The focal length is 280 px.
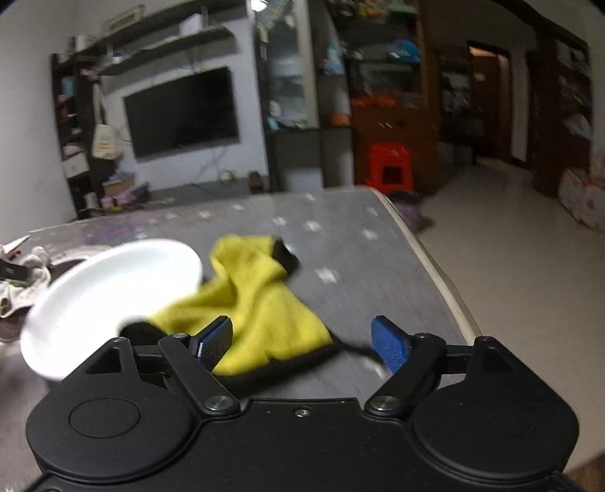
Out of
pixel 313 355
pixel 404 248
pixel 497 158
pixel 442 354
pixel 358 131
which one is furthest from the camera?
pixel 497 158

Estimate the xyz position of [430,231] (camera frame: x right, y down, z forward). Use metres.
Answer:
(0.896, -0.134, 1.831)

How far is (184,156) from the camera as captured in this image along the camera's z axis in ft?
7.400

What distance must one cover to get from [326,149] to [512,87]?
3.902 m

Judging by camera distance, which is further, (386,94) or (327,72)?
(386,94)

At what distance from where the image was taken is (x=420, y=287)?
27.2cm

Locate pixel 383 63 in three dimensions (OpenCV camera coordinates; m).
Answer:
(0.698, -1.613, 1.978)

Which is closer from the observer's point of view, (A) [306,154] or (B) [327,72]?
(B) [327,72]

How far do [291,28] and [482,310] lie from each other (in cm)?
204.9

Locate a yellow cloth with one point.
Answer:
(257,303)

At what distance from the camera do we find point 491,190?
252.5 centimetres

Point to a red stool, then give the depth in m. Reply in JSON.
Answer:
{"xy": [390, 167], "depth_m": 1.968}

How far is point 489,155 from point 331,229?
4.542m

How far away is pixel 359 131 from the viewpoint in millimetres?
2088

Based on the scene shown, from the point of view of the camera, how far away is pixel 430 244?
1683 mm

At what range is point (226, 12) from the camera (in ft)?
5.284

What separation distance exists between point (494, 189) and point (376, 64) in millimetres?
1842

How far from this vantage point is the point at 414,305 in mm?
249

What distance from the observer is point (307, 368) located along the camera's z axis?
20.1 centimetres
